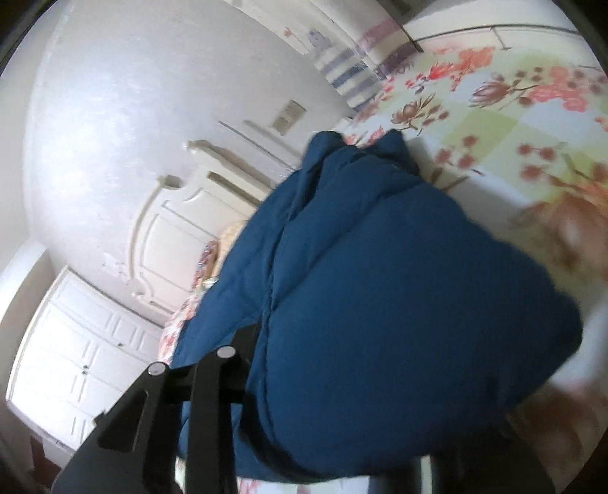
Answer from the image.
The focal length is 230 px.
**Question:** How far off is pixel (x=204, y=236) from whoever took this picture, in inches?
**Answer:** 53.7 inches

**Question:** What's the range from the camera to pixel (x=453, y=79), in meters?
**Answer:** 0.178 meters

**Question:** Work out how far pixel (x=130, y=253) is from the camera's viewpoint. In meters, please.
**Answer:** 1.419 meters

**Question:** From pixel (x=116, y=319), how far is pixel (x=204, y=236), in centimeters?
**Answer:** 160.4 centimeters

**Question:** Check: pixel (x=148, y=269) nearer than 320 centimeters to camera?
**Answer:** Yes

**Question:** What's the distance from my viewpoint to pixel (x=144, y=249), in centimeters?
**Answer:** 140.4 centimeters

